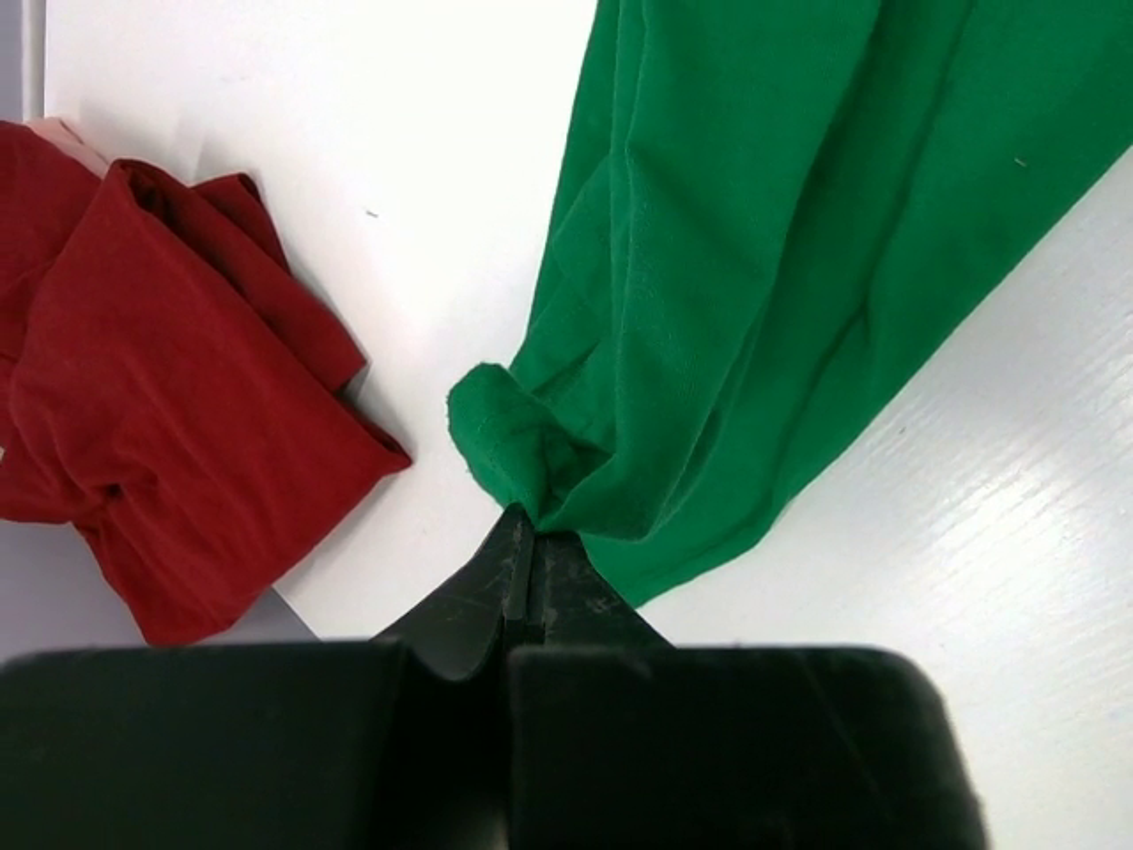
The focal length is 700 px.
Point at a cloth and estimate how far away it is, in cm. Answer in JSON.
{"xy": [801, 185], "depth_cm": 18.0}
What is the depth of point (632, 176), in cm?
17.9
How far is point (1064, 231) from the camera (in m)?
0.18
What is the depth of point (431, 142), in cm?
27.0
